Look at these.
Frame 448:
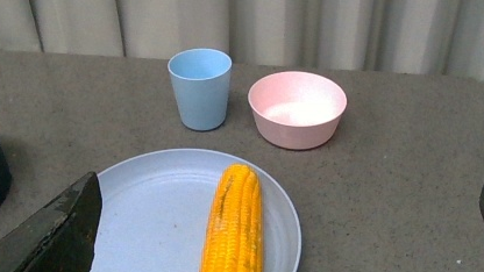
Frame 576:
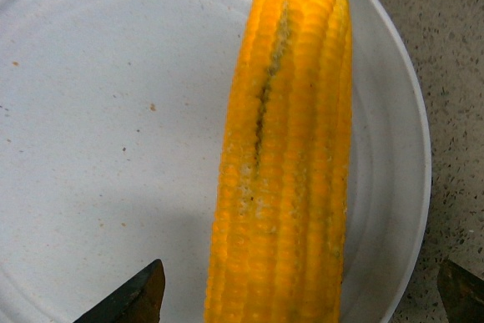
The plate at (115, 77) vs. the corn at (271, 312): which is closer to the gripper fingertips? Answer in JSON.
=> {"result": "corn"}
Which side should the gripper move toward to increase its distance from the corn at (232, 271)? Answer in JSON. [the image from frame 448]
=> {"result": "right"}
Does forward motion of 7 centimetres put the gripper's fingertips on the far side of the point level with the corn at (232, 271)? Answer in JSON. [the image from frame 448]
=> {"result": false}
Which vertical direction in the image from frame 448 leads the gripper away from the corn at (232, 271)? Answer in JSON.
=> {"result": "up"}
